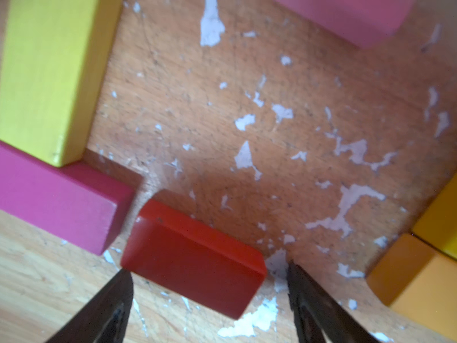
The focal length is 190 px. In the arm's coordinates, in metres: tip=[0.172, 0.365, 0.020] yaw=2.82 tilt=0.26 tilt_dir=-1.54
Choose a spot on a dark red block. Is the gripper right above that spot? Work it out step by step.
Dark red block: pixel (194, 258)
Where the gripper would land: (211, 277)
Error right in the image ~ -0.006 m
Error up in the image ~ 0.018 m
Image right, in the arm's axes = (cos(yaw), sin(yaw)) = (cos(2.82), sin(2.82)) = (-0.949, 0.316)
Image up, in the arm's axes = (-sin(yaw), cos(yaw)) = (-0.316, -0.949)
Move = error right * image right + error up * image up = -0.006 * (-0.949, 0.316) + 0.018 * (-0.316, -0.949) = (0.000, -0.019) m
Target = tip + move = (0.172, 0.365) + (0.000, -0.019) = (0.172, 0.346) m
Distance to move = sqrt(0.000**2 + (-0.019)**2) = 0.019 m
Lined up (within 0.02 m)? 0.019 < 0.02, so yes
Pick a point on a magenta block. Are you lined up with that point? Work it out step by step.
Magenta block: pixel (52, 192)
Where the gripper would land: (211, 277)
Error right in the image ~ -0.066 m
Error up in the image ~ 0.042 m
Image right, in the arm's axes = (cos(yaw), sin(yaw)) = (cos(2.82), sin(2.82)) = (-0.949, 0.316)
Image up, in the arm's axes = (-sin(yaw), cos(yaw)) = (-0.316, -0.949)
Move = error right * image right + error up * image up = -0.066 * (-0.949, 0.316) + 0.042 * (-0.316, -0.949) = (0.049, -0.061) m
Target = tip + move = (0.172, 0.365) + (0.049, -0.061) = (0.221, 0.304) m
Distance to move = sqrt(0.049**2 + (-0.061)**2) = 0.078 m
Lined up (within 0.02 m)? 0.078 >= 0.02, so no
